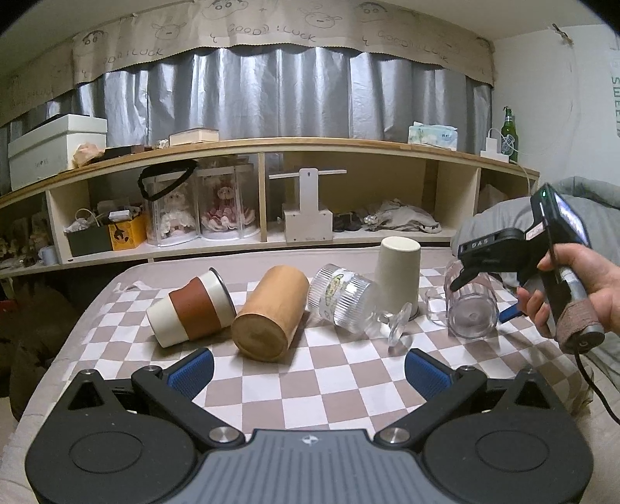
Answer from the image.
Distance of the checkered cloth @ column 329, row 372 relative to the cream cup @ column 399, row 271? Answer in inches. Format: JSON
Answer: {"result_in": 6.4}
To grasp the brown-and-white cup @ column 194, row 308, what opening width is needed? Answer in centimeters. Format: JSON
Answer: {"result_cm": 6.8}
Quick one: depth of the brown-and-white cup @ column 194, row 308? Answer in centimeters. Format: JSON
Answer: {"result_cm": 32.7}
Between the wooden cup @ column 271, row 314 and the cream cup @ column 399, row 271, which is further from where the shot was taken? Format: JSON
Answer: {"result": "cream cup"}
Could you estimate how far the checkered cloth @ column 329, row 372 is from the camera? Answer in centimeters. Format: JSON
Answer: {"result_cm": 31.2}
